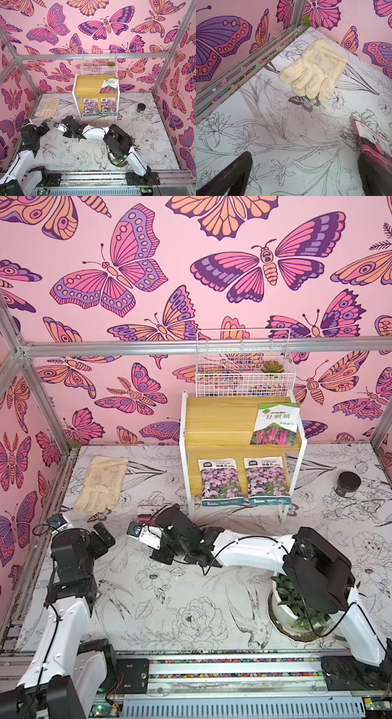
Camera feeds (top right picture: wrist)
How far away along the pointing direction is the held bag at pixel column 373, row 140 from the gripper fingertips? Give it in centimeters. Roughly 11.7 cm.
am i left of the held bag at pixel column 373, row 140 Yes.
